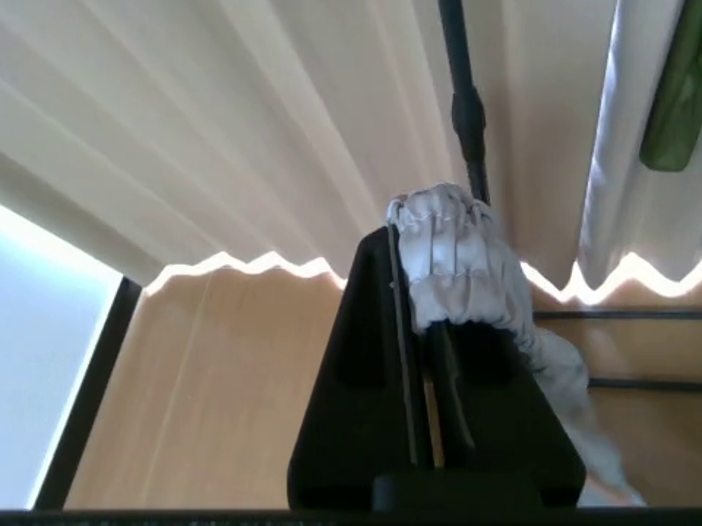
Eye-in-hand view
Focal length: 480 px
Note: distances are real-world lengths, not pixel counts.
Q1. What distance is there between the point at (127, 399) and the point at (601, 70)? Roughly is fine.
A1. 170 centimetres.

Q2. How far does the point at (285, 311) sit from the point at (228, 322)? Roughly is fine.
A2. 22 centimetres.

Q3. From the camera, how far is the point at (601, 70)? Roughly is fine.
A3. 63 centimetres.

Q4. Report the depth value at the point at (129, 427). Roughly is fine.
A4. 165 centimetres.

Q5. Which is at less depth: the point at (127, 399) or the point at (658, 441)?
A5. The point at (658, 441).

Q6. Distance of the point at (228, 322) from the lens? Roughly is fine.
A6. 162 centimetres.

